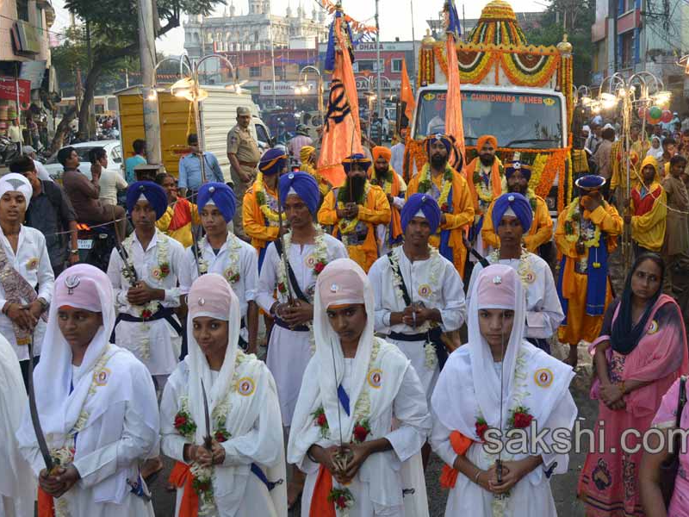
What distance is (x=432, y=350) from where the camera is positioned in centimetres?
510

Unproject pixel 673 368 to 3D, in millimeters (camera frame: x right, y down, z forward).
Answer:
(1743, 581, 4396)

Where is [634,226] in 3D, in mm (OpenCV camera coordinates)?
(3568, -398, 10236)

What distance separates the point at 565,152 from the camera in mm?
10694

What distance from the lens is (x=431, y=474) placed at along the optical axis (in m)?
5.55

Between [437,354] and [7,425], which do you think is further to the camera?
[437,354]

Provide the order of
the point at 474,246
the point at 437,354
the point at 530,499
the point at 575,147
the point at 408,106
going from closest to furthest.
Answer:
the point at 530,499 < the point at 437,354 < the point at 474,246 < the point at 408,106 < the point at 575,147

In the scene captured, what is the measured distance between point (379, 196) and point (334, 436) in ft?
15.7

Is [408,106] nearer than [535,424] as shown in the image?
No

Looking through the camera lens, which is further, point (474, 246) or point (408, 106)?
point (408, 106)

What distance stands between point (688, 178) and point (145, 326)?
953cm

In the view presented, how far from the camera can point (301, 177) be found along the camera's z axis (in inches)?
222

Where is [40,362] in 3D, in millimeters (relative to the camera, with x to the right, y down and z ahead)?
(-1337, 457, 3708)

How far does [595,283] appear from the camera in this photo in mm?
7516

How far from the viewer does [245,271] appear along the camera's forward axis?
5896mm

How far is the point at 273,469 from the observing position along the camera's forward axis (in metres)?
3.73

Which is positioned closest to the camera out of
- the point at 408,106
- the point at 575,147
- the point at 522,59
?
the point at 522,59

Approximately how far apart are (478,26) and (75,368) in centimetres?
1014

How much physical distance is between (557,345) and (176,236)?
416 cm

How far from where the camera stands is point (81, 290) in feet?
12.1

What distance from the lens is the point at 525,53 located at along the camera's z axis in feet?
37.9

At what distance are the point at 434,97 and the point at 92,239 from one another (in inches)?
196

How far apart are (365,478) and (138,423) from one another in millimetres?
1011
